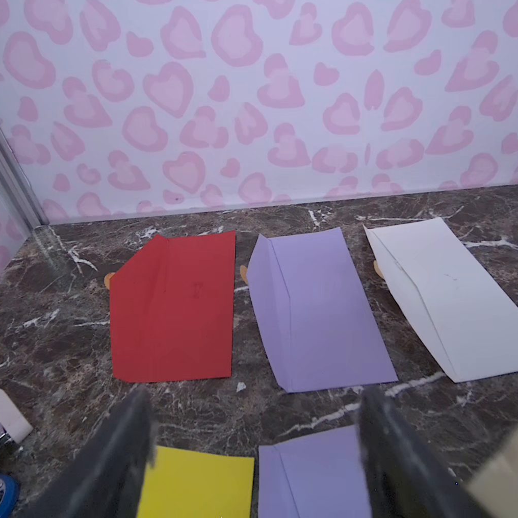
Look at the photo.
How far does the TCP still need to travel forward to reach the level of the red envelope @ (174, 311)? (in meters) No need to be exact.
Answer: 0.27 meters
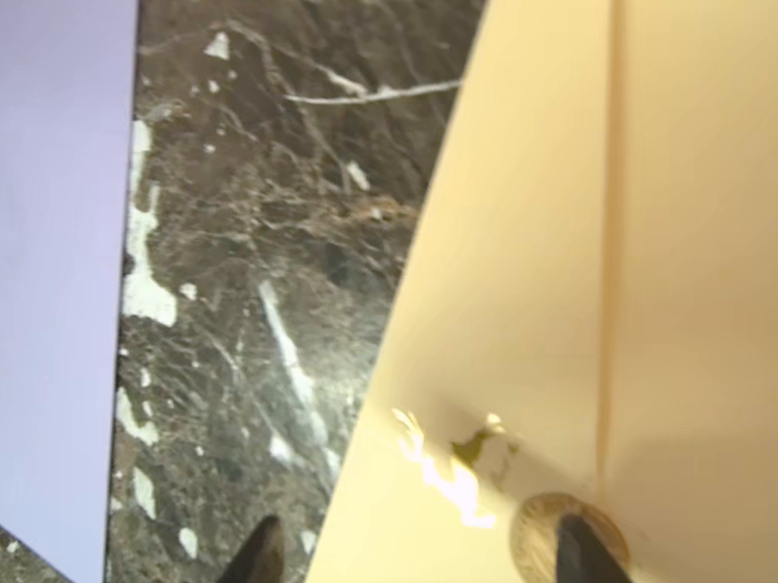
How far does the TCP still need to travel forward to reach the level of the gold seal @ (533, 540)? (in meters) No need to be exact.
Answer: 0.01 meters
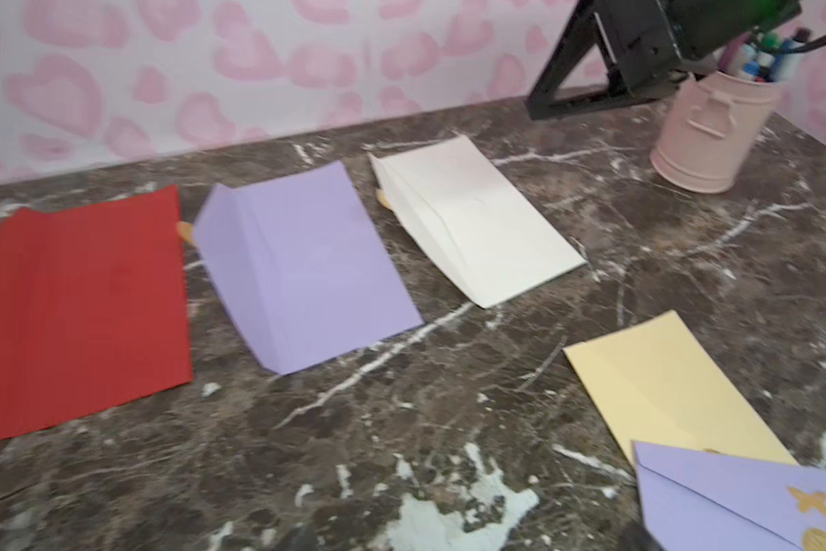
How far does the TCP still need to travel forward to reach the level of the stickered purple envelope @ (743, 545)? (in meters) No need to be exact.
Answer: 0.12 meters
